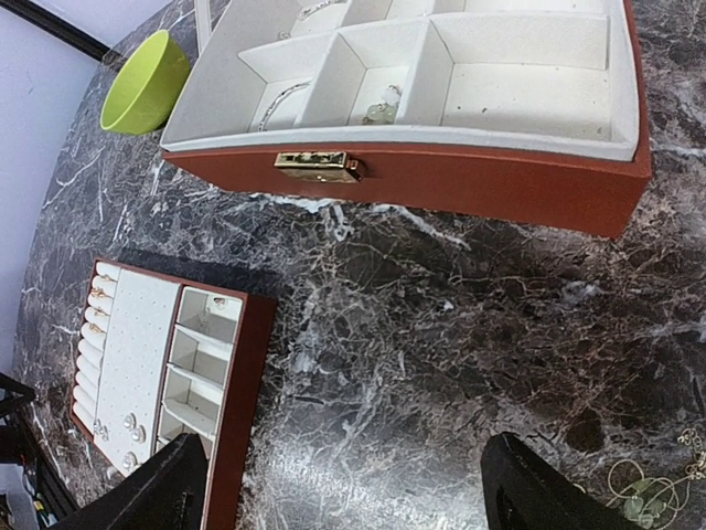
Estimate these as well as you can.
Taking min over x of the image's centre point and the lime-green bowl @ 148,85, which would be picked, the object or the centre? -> the object
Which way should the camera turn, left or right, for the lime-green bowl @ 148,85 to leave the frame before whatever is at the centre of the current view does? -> right
